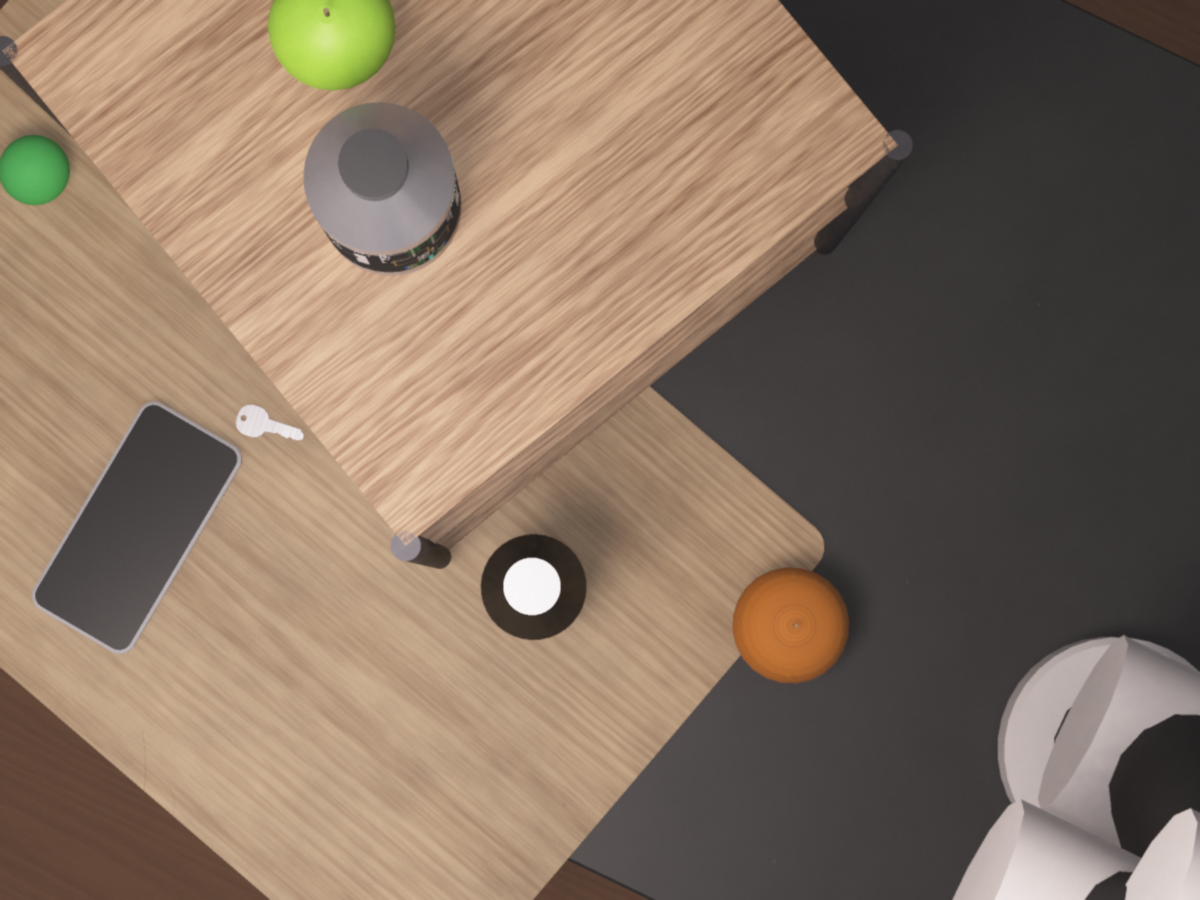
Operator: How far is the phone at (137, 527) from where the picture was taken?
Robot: 1.77 m
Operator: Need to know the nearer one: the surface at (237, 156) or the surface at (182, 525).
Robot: the surface at (237, 156)
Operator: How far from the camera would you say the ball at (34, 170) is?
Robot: 1.75 m
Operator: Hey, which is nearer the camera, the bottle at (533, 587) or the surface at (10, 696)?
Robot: the bottle at (533, 587)
